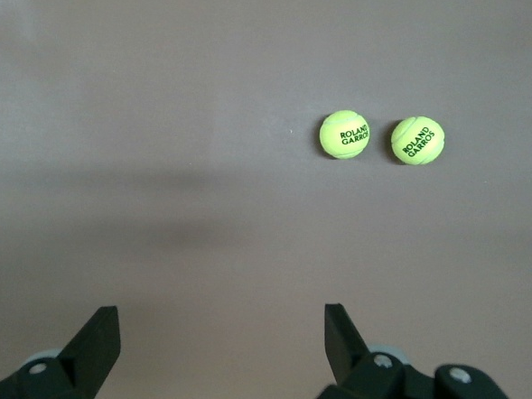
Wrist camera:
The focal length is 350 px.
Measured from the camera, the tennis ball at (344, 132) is 0.470 m away.
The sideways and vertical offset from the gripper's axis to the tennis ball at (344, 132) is 0.148 m right and 0.093 m up.
